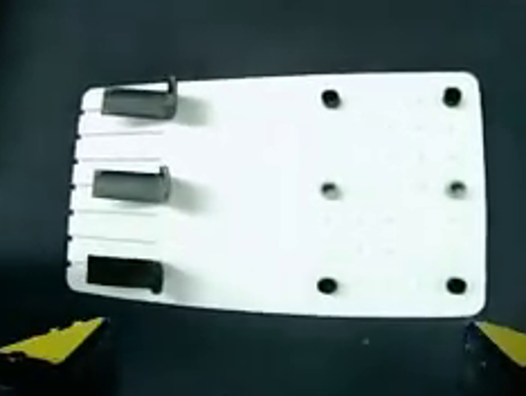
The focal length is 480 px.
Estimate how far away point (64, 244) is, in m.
0.34
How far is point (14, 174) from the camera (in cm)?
36.9
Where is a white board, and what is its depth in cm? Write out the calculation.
Position in the image: (248, 235)
Opposite edges: (276, 79), (276, 311)
Span in pixels = 311 - 79 = 232 px
Actual span ≈ 15.7 cm
Distance = focal length · actual span / span in pixels = 480 · 15.7 / 232 = 32.5 cm
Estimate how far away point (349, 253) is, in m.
0.29
